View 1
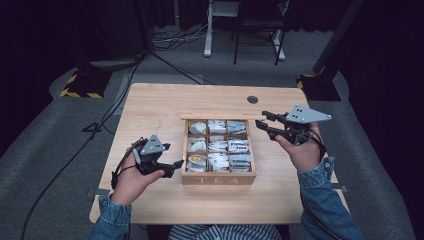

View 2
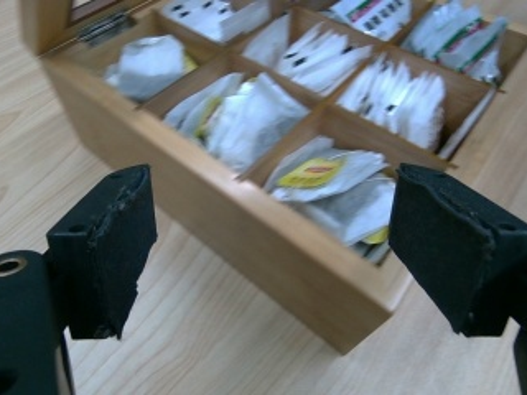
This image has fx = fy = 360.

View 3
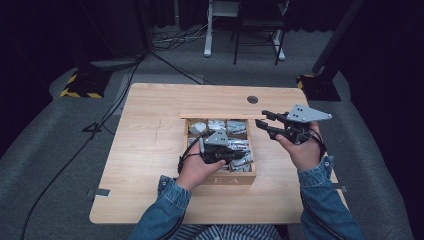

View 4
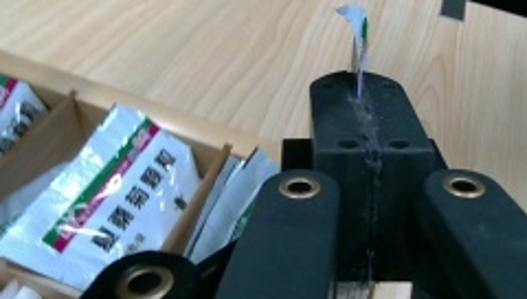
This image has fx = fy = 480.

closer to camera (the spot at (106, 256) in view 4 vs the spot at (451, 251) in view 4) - the spot at (451, 251) in view 4
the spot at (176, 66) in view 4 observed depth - 333 mm
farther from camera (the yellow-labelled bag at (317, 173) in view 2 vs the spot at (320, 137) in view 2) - the spot at (320, 137) in view 2
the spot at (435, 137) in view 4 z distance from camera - 301 mm
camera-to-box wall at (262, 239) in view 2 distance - 159 mm
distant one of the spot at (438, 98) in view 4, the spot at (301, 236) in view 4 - the spot at (438, 98) in view 4
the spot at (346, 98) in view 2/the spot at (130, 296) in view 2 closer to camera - the spot at (130, 296) in view 2
